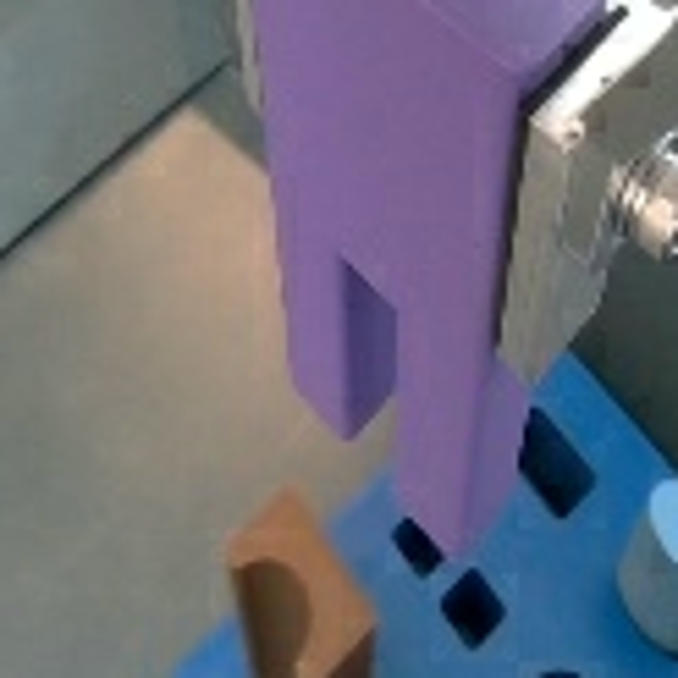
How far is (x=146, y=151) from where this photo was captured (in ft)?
1.865

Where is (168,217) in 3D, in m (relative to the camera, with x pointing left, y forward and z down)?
(0.107, 0.544, -0.057)

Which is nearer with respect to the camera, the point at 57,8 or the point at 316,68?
the point at 316,68

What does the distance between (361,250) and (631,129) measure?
54 mm

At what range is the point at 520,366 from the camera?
0.129m

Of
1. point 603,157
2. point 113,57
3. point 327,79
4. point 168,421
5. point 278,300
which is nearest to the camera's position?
point 603,157

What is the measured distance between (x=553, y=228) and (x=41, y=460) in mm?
411

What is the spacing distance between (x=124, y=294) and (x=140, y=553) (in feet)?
0.420

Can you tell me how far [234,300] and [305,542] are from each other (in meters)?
0.246

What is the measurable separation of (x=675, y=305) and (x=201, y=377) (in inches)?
10.19

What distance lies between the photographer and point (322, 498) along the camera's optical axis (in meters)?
0.459

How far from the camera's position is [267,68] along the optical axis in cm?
14.0

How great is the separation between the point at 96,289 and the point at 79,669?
0.175m

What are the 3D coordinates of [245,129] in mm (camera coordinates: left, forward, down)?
(62, 576, -104)

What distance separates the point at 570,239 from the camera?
0.110m

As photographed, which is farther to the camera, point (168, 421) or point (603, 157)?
point (168, 421)

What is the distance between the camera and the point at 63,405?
484 millimetres

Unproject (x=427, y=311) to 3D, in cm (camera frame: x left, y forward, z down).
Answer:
(-1.4, 13.9, -0.3)

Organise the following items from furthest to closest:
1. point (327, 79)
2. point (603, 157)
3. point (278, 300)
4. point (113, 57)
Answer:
point (113, 57)
point (278, 300)
point (327, 79)
point (603, 157)

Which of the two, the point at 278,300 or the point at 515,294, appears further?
the point at 278,300

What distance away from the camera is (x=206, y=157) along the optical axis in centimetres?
56.6

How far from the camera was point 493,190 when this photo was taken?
0.374ft

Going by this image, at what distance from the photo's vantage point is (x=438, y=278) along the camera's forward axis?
13.2 cm
